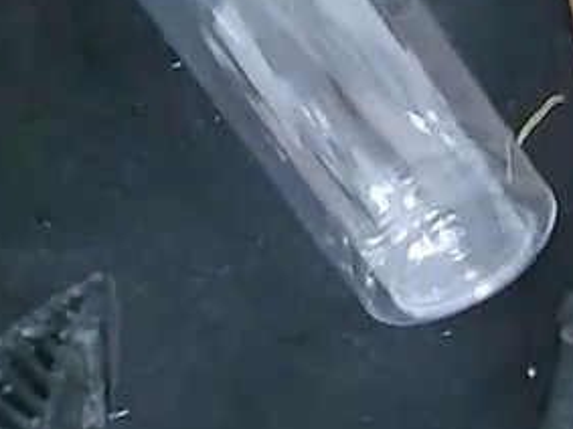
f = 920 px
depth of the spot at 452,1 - 19.2 cm.
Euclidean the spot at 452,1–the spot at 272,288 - 7.1 cm.
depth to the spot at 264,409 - 20.5 cm.
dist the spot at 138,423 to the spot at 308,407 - 3.8 cm.
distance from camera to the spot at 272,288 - 19.9 cm.
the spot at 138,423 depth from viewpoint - 20.0 cm.
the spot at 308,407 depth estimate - 20.7 cm.
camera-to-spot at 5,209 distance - 18.3 cm.
